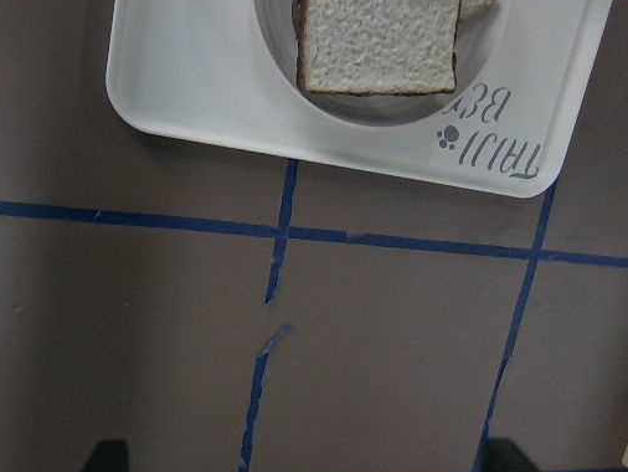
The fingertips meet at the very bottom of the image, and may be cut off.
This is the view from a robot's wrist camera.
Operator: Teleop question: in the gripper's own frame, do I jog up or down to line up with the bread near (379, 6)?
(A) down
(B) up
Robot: (B) up
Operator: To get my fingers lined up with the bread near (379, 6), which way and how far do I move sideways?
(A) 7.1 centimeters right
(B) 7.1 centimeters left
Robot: (A) 7.1 centimeters right
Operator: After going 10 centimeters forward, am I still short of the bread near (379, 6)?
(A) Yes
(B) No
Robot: (A) Yes
